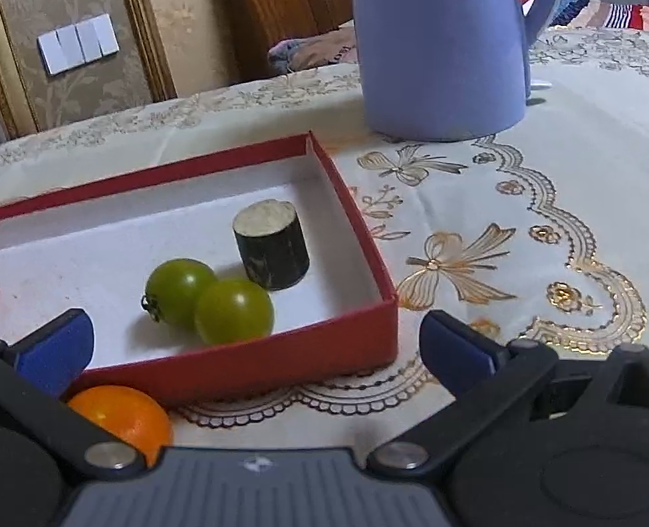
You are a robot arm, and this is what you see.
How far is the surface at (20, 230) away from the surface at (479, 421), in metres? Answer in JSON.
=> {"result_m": 0.36}
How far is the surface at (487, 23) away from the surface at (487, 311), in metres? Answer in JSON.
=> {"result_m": 0.24}
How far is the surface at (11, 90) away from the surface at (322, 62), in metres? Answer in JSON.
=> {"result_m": 0.68}
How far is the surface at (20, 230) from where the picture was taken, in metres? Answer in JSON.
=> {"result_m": 0.33}
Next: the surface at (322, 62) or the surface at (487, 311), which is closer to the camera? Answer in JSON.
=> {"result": "surface at (487, 311)"}
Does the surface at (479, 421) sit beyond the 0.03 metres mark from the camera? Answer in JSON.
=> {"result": true}
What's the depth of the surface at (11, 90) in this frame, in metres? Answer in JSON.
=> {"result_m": 0.80}
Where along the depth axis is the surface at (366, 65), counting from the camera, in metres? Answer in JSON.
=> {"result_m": 0.40}
